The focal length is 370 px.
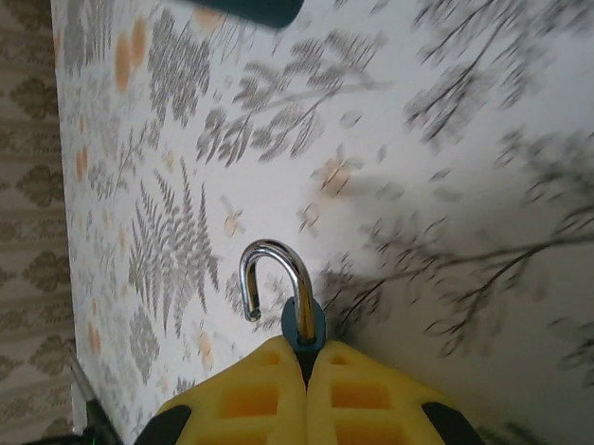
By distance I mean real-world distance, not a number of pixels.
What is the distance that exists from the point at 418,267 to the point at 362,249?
1.7 centimetres

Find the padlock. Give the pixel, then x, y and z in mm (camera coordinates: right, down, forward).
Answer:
(303, 324), at (2, 25, 90)

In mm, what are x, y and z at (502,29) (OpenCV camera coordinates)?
(38, -36, 67)

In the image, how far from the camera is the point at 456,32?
0.243ft

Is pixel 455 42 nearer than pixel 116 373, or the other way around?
pixel 455 42

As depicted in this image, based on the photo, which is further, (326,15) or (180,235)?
(180,235)

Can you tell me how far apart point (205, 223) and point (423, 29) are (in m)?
0.124

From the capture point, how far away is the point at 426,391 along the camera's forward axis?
6.7cm

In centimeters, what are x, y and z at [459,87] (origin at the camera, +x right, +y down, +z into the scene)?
(3.3, -2.8, 7.4)

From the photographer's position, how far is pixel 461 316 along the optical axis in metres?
0.077

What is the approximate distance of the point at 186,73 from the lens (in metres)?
0.178

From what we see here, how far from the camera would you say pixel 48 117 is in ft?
1.995

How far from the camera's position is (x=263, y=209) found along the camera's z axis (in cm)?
13.3

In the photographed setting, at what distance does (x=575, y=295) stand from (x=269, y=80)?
105mm

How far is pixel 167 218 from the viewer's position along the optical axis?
0.212m

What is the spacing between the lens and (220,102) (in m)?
0.154

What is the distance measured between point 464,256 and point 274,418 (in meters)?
0.049

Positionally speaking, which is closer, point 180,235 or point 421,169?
point 421,169
